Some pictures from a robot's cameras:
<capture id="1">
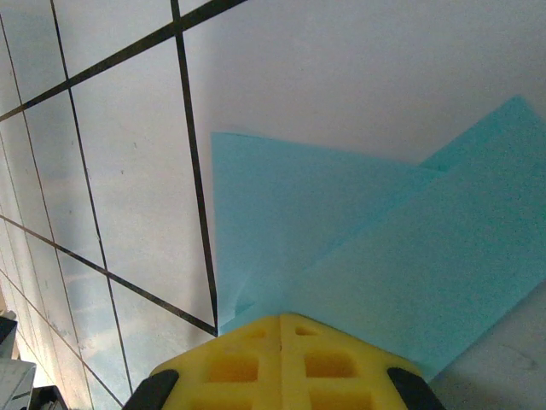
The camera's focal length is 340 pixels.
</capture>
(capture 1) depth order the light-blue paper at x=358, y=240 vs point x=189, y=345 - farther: point x=189, y=345
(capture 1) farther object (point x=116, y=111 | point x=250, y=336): point x=116, y=111
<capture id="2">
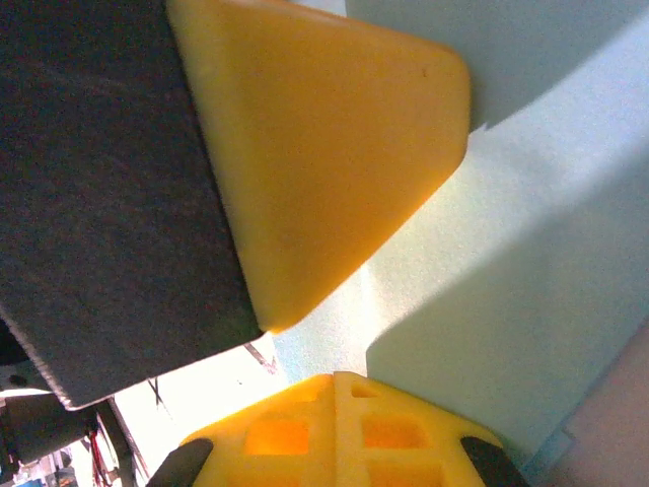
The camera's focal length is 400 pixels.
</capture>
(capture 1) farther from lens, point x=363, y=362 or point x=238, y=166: point x=238, y=166
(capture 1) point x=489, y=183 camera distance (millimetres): 53
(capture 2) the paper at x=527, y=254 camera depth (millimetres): 58
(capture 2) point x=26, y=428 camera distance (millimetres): 331
